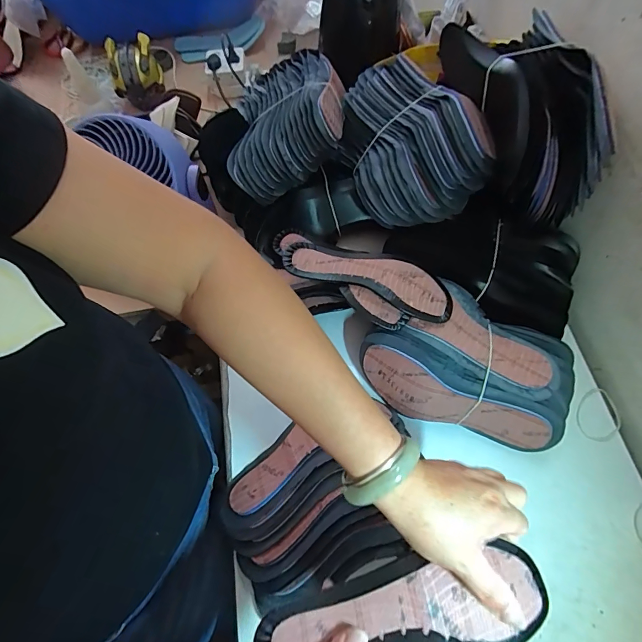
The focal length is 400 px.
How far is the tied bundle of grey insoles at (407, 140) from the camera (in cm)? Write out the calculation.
Edges: (402, 53), (402, 226)
Real size: about 24.7 cm
Size in pixels = 226 - 53 = 173 px
Distance = focal length * real size / size in pixels = 400 * 24.7 / 173 = 57.1 cm
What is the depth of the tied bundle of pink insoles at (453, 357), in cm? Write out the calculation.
Edges: (369, 330), (563, 433)
Real size: about 29.2 cm
Size in pixels = sqrt((563 - 369)^2 + (433 - 330)^2) = 220 px
Distance = focal length * real size / size in pixels = 400 * 29.2 / 220 = 53.1 cm
